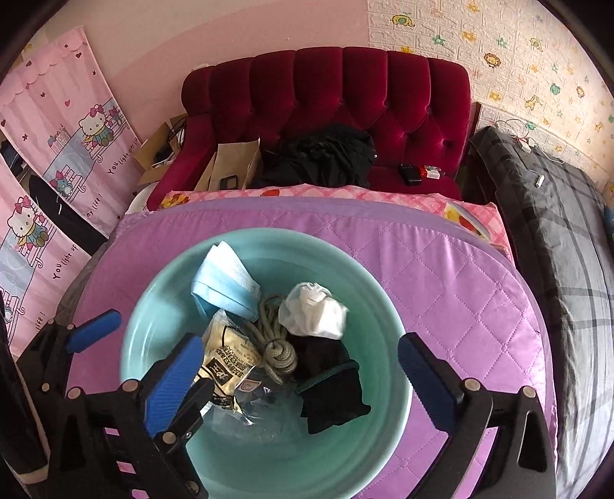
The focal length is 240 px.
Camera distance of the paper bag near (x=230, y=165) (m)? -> 0.897
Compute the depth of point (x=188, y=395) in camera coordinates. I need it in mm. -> 105
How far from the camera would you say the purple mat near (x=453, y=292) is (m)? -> 0.253
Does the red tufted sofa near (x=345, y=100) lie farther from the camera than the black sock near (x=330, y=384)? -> Yes
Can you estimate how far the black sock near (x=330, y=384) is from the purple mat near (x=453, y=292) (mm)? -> 196
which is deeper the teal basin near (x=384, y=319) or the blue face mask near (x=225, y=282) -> blue face mask
